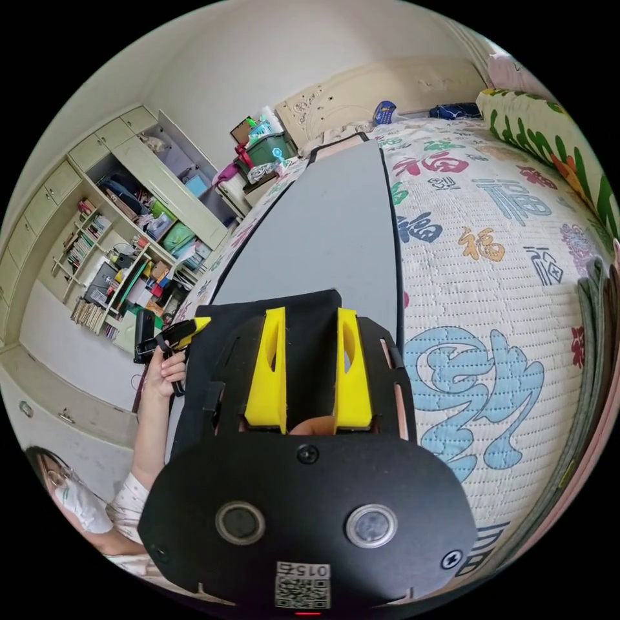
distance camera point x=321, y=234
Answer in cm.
71.0 cm.

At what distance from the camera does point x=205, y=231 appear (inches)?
167.3 in.

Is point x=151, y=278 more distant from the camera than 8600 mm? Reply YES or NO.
NO.

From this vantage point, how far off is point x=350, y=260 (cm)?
54.9 cm.

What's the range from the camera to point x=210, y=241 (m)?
4.446 m.

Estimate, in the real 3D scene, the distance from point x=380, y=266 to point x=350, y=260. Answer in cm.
10.6 cm.

